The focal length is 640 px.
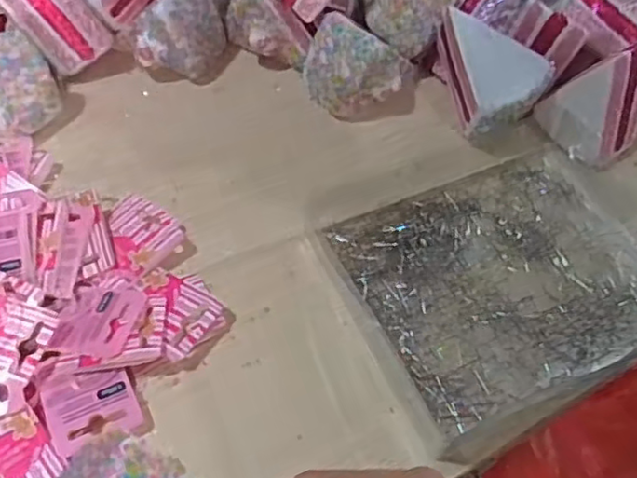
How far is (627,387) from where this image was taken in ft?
3.564

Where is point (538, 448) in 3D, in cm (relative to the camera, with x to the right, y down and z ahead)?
(37.2, 35.4, 109.8)

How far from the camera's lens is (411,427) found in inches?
14.43

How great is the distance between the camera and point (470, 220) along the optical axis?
452 mm

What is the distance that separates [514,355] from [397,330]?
0.073 meters

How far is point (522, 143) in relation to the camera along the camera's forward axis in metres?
0.490

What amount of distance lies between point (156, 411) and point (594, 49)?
0.425 meters

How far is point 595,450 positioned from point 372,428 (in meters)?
0.939

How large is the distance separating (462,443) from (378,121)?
0.256 meters

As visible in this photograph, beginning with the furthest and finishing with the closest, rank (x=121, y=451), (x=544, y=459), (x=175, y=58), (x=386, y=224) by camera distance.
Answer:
(x=544, y=459) > (x=175, y=58) > (x=386, y=224) > (x=121, y=451)

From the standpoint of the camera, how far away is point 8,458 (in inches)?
13.11

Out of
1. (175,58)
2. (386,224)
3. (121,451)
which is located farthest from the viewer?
(175,58)

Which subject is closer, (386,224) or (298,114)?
(386,224)

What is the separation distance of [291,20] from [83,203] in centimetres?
22.4

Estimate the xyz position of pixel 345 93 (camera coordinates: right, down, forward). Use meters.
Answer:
(0.020, -0.111, 0.488)

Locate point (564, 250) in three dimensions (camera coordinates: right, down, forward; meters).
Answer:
(0.168, 0.007, 0.440)

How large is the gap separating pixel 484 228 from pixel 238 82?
237 mm

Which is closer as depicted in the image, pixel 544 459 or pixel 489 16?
pixel 489 16

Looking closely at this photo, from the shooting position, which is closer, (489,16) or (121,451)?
(121,451)

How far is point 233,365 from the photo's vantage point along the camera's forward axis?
382mm

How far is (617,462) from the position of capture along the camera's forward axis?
1172mm

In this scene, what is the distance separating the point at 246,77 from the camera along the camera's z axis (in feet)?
1.765

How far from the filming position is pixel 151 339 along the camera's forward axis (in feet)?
1.212
